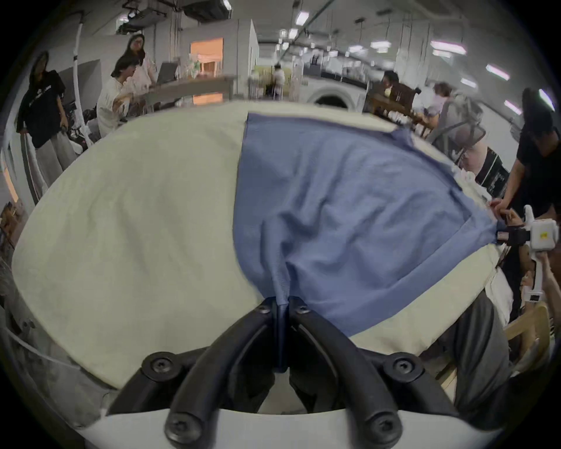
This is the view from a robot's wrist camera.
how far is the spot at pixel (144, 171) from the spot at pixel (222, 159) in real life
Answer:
5.6 inches
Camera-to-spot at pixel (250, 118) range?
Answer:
14.4 inches
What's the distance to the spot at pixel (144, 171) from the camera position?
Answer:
8.3 inches
